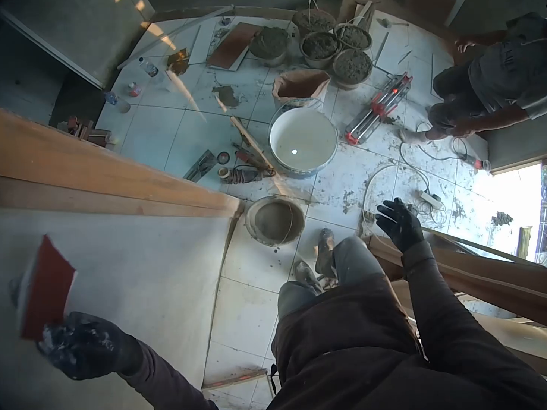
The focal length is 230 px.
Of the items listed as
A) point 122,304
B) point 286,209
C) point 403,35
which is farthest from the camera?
point 403,35

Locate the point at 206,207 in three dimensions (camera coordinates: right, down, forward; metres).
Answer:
(-0.237, 0.009, 0.791)

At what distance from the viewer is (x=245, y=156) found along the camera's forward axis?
1.375 m

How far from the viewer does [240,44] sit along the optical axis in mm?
1432

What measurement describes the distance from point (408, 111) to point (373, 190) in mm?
660

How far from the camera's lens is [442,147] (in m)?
1.290

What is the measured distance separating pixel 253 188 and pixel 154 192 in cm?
93.8

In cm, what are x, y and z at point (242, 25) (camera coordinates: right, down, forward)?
(-28.8, -146.4, 145.0)

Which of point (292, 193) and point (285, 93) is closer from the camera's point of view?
point (285, 93)

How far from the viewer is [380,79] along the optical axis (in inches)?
52.94

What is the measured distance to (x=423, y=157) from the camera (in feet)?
4.207

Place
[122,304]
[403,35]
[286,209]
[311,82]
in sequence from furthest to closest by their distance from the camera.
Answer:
[403,35], [286,209], [311,82], [122,304]

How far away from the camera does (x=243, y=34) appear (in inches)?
56.53

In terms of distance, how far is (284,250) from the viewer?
134.2 cm

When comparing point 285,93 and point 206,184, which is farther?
point 206,184

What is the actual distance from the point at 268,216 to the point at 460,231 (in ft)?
4.405

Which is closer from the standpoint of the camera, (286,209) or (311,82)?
(311,82)

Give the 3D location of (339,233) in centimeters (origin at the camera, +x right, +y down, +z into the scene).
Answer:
(37.7, 16.3, 128.2)

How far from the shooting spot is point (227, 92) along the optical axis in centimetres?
142.9

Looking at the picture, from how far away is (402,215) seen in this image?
50.3 cm

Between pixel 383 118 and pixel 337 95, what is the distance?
0.344 m

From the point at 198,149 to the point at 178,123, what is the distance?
0.300 metres

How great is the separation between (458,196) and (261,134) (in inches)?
56.48
